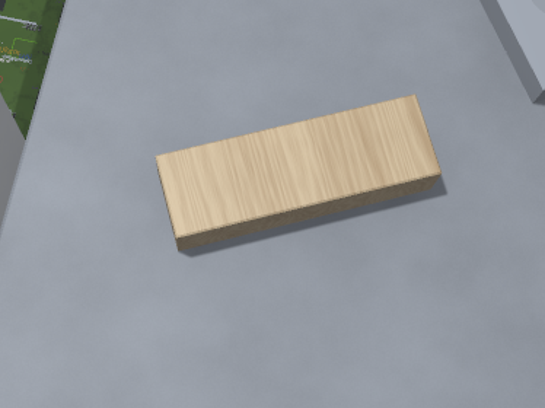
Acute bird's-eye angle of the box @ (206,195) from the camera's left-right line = 15 deg
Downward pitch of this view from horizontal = 72 deg
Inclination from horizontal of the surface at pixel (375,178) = 1 deg
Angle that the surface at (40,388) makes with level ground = 0 deg
